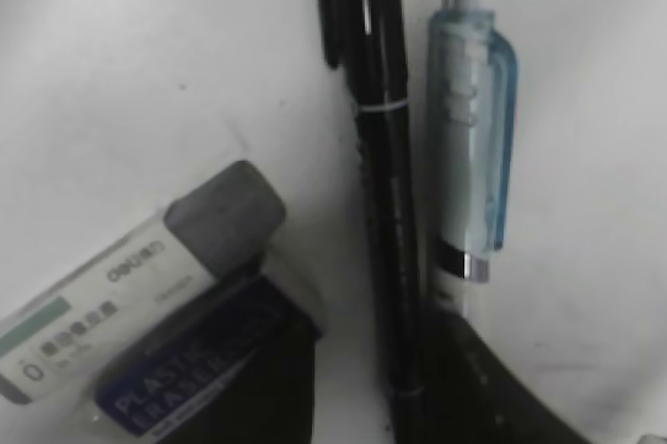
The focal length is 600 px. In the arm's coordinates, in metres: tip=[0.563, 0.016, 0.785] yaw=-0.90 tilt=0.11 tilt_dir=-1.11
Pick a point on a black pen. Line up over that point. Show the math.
Black pen: at (383, 233)
Spot straight below the gripper: (365, 339)
Offset right in the image ~ 0.002 m
Offset up in the image ~ 0.029 m
Image right, in the arm's axes = (cos(yaw), sin(yaw)) = (cos(-0.90), sin(-0.90)) = (0.622, -0.783)
Image up, in the arm's axes = (-sin(yaw), cos(yaw)) = (0.783, 0.622)
Move = offset right * image right + offset up * image up = 0.002 * (0.622, -0.783) + 0.029 * (0.783, 0.622) = (0.024, 0.016) m
Goal = tip + move = (0.563, 0.016) + (0.024, 0.016) = (0.587, 0.032) m
Length of the move = sqrt(0.024**2 + 0.016**2) = 0.029 m
Lined up to begin with (within 0.02 m)? 0.029 >= 0.02, so no
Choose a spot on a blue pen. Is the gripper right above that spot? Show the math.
Blue pen: at (469, 160)
Spot straight below the gripper: (365, 339)
Offset right in the image ~ 0.019 m
Offset up in the image ~ 0.041 m
Image right, in the arm's axes = (cos(yaw), sin(yaw)) = (cos(-0.90), sin(-0.90)) = (0.622, -0.783)
Image up, in the arm's axes = (-sin(yaw), cos(yaw)) = (0.783, 0.622)
Move = offset right * image right + offset up * image up = 0.019 * (0.622, -0.783) + 0.041 * (0.783, 0.622) = (0.044, 0.011) m
Goal = tip + move = (0.563, 0.016) + (0.044, 0.011) = (0.607, 0.027) m
Length of the move = sqrt(0.044**2 + 0.011**2) = 0.045 m
Lined up (within 0.02 m)? 0.045 >= 0.02, so no
